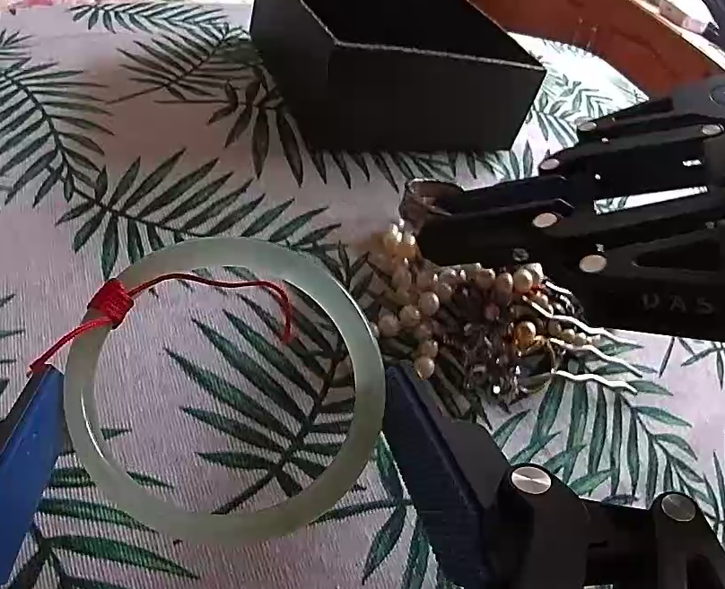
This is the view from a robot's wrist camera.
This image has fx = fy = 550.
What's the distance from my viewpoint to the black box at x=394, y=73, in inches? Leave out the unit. 9.0
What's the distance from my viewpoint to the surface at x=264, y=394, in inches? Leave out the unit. 6.5
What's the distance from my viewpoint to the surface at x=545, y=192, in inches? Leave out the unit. 7.1
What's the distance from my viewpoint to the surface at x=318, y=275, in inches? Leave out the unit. 5.0
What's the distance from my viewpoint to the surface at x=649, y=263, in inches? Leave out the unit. 5.2
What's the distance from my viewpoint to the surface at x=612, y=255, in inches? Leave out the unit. 5.5
